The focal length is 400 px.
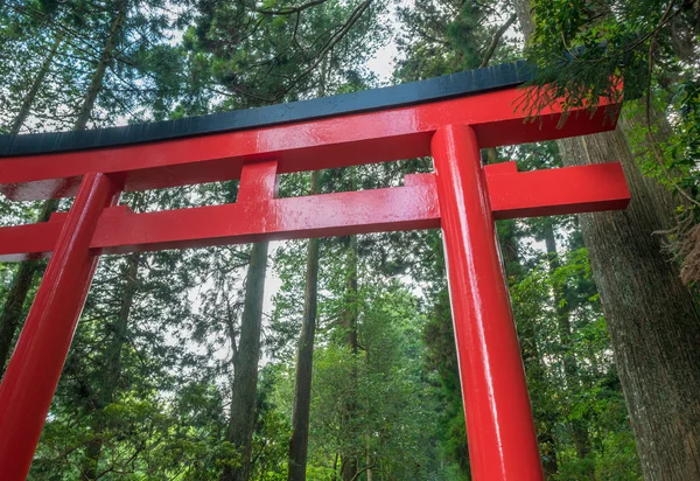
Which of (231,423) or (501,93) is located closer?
(501,93)

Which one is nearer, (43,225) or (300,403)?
(43,225)

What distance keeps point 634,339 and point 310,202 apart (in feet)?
7.09

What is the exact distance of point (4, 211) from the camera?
27.3 feet

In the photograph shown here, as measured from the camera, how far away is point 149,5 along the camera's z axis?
7379 mm

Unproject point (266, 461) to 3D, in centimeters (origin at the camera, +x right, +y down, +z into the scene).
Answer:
(-126, 334, 598)

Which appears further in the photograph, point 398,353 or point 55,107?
point 398,353

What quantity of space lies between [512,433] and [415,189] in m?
1.31

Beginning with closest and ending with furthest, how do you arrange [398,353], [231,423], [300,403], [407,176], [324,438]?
[407,176] < [231,423] < [300,403] < [324,438] < [398,353]

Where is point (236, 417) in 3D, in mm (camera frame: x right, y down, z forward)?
(-1666, 2589, 5793)

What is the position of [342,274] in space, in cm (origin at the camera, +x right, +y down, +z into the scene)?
(-25, 113, 1302)

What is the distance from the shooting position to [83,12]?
690 centimetres

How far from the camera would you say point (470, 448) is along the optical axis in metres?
1.59

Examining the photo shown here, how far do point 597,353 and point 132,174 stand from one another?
25.7 feet

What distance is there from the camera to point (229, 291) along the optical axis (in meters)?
8.76

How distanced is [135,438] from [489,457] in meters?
4.46

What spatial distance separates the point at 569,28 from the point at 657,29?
1.79ft

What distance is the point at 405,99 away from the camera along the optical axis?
246 cm

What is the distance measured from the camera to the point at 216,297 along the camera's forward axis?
8.67 metres

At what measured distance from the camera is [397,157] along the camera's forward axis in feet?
8.54

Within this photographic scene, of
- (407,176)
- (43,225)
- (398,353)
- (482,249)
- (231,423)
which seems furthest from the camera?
(398,353)

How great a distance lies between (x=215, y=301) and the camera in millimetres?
8656

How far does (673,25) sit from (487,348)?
71.9 inches
